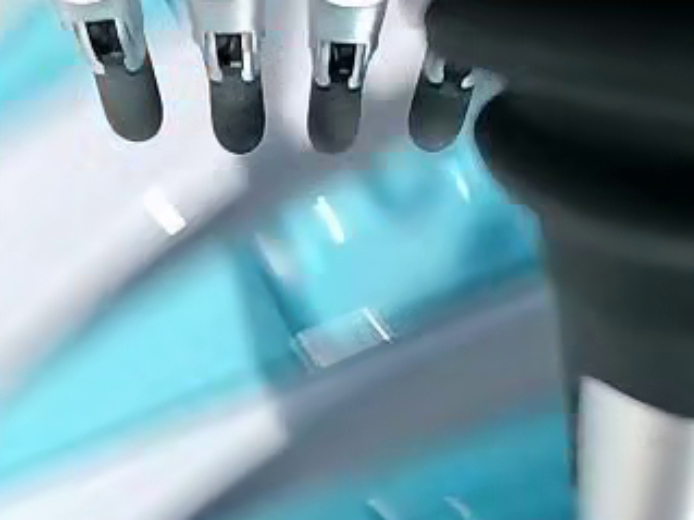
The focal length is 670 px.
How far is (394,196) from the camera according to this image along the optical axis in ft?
0.55

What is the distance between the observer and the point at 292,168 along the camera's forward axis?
17.8 cm

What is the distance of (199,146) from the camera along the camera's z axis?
0.617 ft

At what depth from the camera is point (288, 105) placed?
0.18m

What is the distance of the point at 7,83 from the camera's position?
0.21m

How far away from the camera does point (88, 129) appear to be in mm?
201
